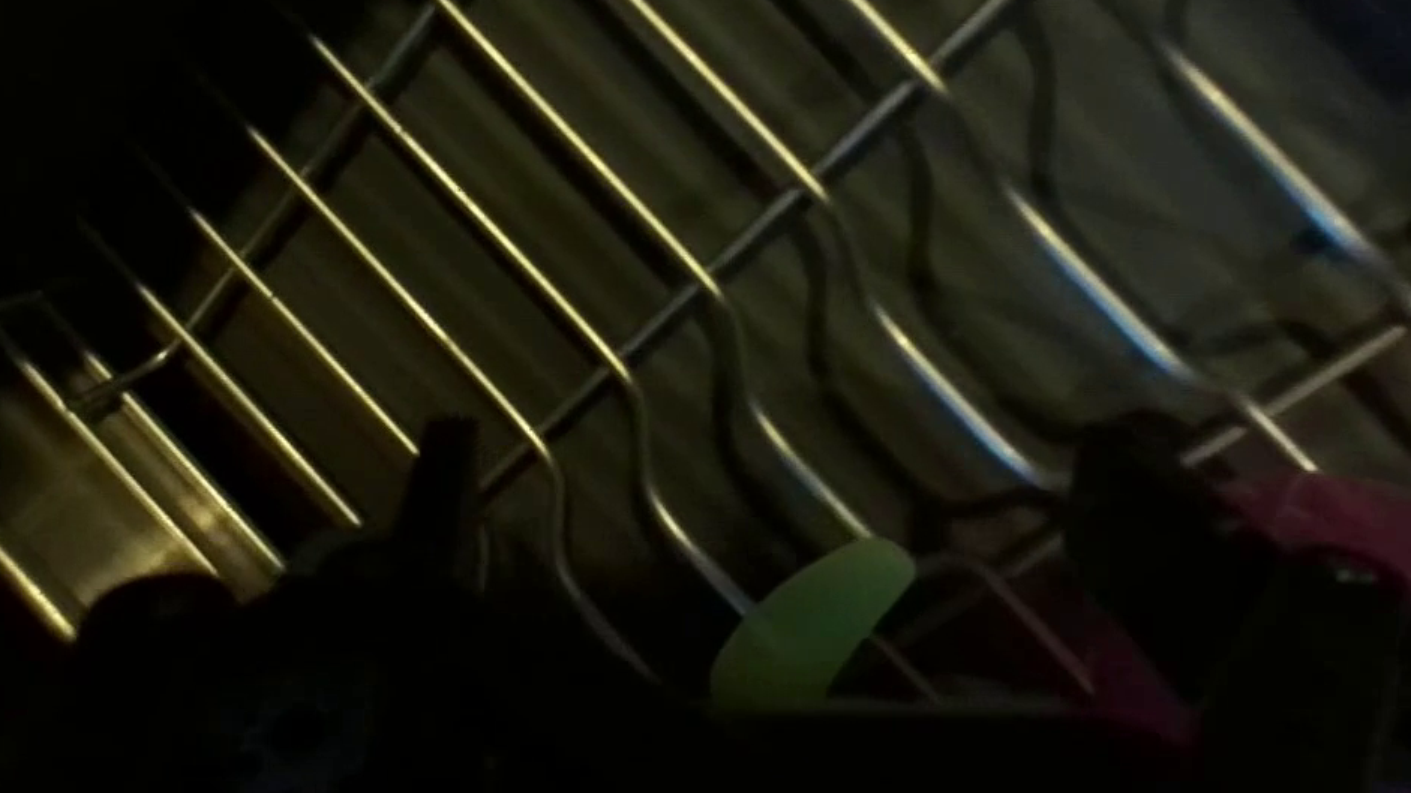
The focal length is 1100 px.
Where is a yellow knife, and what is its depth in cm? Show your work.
Location: (810, 627)
Endpoints: (767, 595), (850, 657)
Size in the image = sqrt((850 - 767)^2 + (657 - 595)^2) = 104 px
Physical size: about 2.0 cm
Depth = focal length * physical size / size in the image = 1100 * 2.0 / 104 = 21.2 cm
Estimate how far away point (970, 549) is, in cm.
25.5
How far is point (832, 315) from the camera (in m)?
0.25
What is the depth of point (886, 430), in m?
0.26
